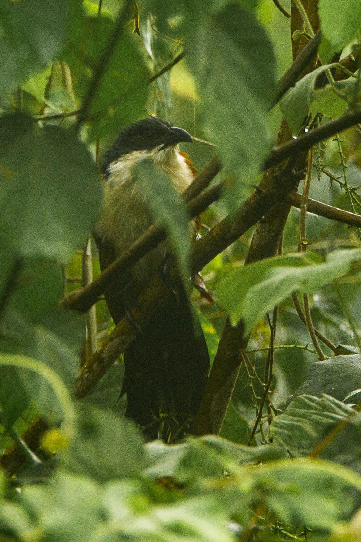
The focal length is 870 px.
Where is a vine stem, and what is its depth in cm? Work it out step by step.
Location: (304, 248)
Endpoints: (311, 147), (319, 358)
Size in the image = sqrt((319 - 311)^2 + (358 - 147)^2) = 211 px
Physical size: about 21.3 cm
Depth = focal length * physical size / size in the image = 870 * 21.3 / 211 = 87.8 cm
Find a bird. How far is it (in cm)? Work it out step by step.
Location: (175, 325)
Endpoints: (135, 124), (167, 439)
Size in the image = sqrt((167 - 135)^2 + (439 - 124)^2) = 317 px
Physical size: about 41.4 cm
Depth = focal length * physical size / size in the image = 870 * 41.4 / 317 = 113.6 cm
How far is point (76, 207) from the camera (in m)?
0.58
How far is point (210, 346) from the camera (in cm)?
106.3
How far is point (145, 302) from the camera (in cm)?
98.2
